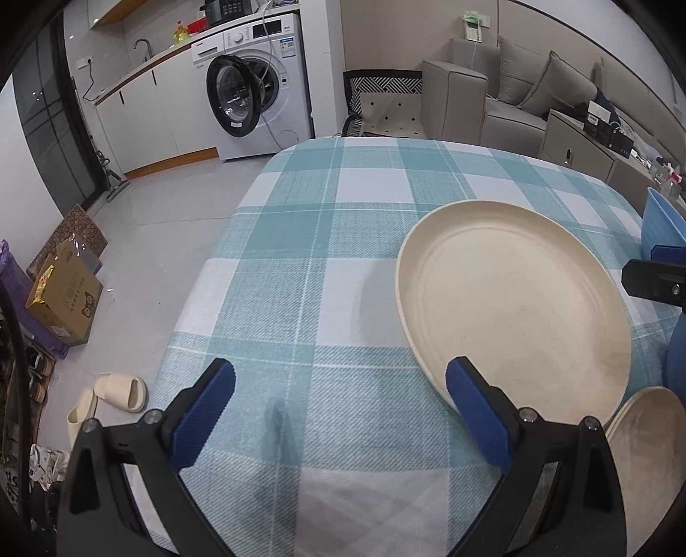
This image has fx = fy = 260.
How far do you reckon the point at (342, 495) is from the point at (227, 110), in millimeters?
1580 millimeters or so.

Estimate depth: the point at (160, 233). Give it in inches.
About 41.6 inches.

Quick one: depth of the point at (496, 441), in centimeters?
Roughly 6.1 centimeters.

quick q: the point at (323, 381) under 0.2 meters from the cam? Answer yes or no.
Yes.

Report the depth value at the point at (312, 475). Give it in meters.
Around 0.108 meters.

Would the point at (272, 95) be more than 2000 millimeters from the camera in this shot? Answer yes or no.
No.

